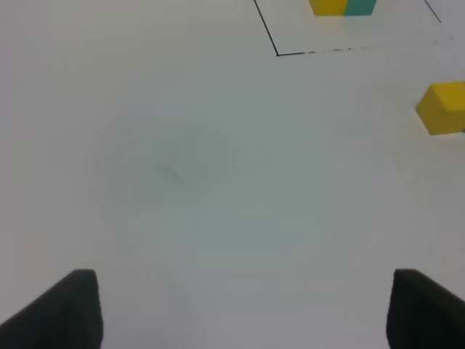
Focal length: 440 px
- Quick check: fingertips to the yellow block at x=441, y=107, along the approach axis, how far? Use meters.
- 0.328m.
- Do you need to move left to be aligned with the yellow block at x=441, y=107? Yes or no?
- No.
